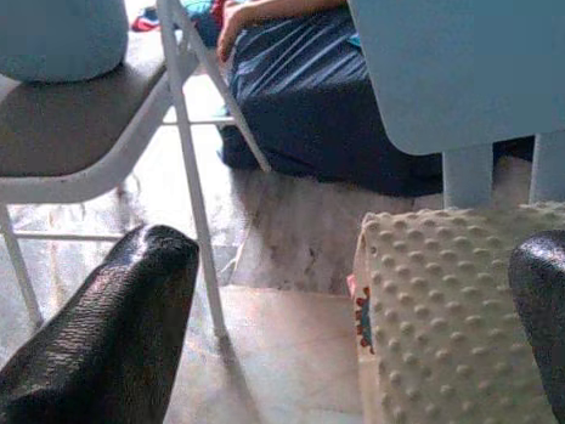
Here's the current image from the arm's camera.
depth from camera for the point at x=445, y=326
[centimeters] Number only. 38.6
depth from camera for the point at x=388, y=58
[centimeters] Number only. 39.6
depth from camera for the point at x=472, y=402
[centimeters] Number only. 35.0
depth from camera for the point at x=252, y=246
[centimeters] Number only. 100.6
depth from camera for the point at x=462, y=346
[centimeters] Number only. 37.3
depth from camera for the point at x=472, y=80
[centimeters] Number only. 40.6
